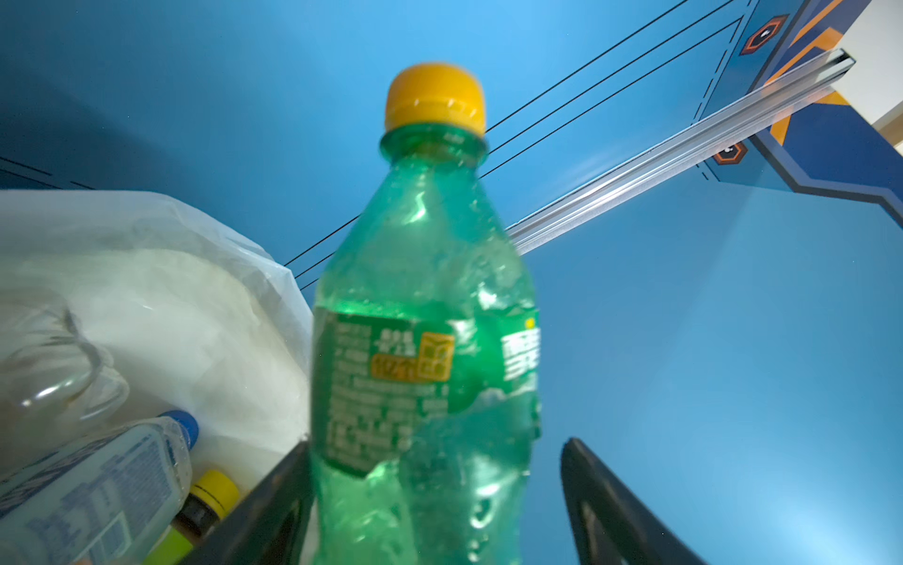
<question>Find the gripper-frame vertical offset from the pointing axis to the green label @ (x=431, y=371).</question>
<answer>up by 3.7 cm</answer>
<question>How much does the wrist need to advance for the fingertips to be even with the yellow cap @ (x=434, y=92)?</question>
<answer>4.2 cm</answer>
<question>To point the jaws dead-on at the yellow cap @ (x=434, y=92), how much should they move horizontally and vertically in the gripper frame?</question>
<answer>left by 0.0 cm, up by 9.1 cm</answer>
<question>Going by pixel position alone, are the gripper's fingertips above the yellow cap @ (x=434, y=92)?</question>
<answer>no</answer>
